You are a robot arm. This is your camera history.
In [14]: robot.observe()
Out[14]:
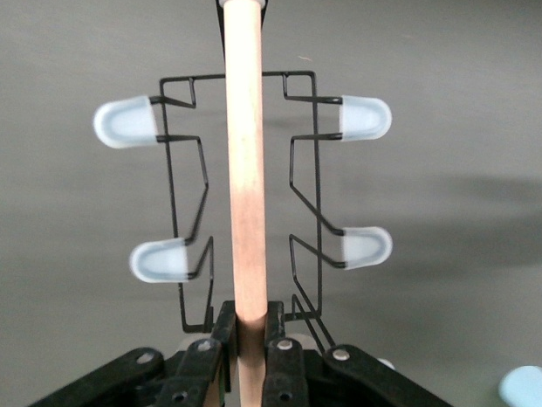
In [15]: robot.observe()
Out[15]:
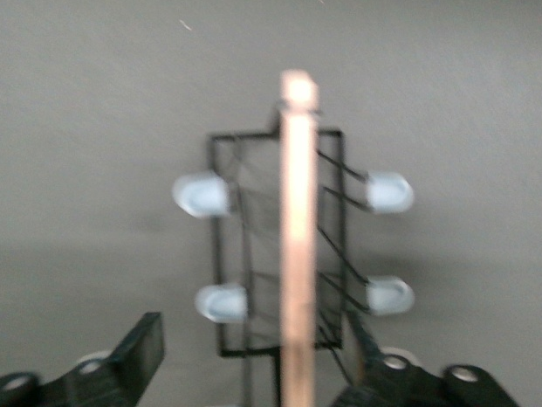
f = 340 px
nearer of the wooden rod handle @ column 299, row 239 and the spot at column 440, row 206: wooden rod handle @ column 299, row 239
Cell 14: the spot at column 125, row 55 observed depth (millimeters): 408
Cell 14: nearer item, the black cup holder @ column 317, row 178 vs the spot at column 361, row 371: spot at column 361, row 371
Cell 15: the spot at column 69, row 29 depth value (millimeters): 320
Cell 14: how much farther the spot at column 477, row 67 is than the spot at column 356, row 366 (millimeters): 327
